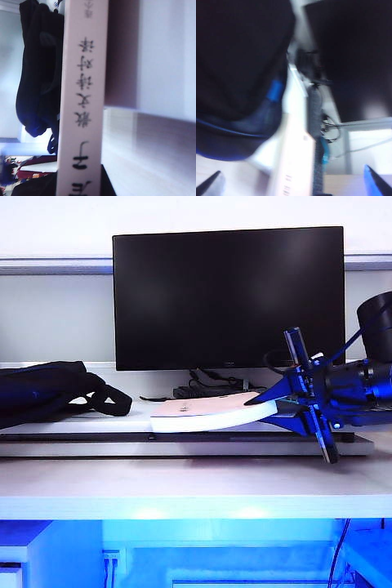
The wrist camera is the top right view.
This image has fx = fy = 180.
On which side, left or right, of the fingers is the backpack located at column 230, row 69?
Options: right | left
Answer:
left
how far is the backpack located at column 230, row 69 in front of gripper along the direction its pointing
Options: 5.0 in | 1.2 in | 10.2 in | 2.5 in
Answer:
5.0 in
